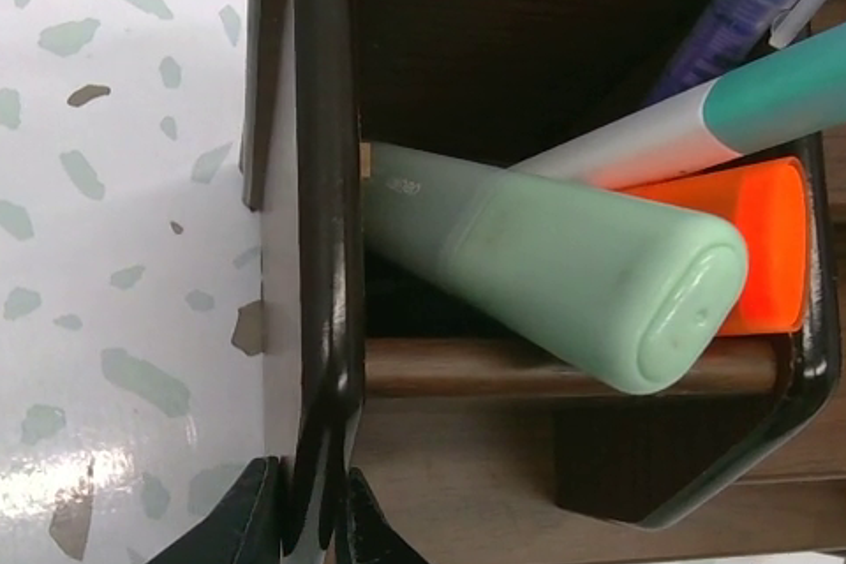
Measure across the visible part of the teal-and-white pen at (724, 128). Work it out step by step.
True span ≈ 1.2 cm
Edges: (706, 83), (737, 158)
Span in pixels = sqrt((737 - 706)^2 + (158 - 83)^2) = 81 px
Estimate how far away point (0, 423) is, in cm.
20.7
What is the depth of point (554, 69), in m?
0.142
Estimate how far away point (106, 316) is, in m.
0.218
